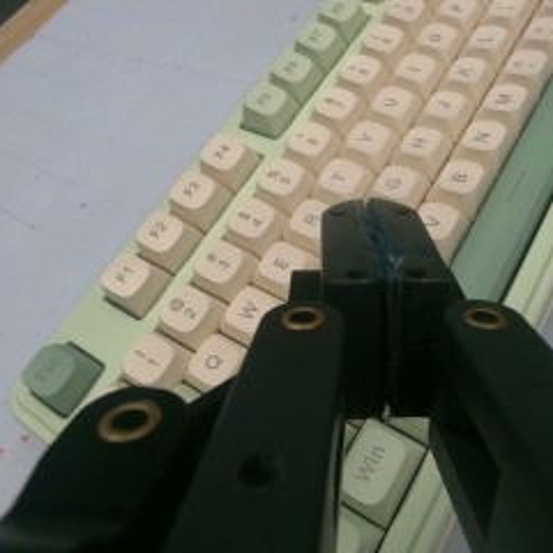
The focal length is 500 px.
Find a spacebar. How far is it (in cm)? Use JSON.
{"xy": [512, 210], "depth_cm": 15.4}
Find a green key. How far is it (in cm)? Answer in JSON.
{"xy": [63, 374], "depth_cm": 15.5}
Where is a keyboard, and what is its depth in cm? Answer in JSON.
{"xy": [448, 107], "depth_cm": 18.0}
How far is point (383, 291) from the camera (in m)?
0.086
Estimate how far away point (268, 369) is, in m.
0.067
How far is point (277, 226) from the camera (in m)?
0.171
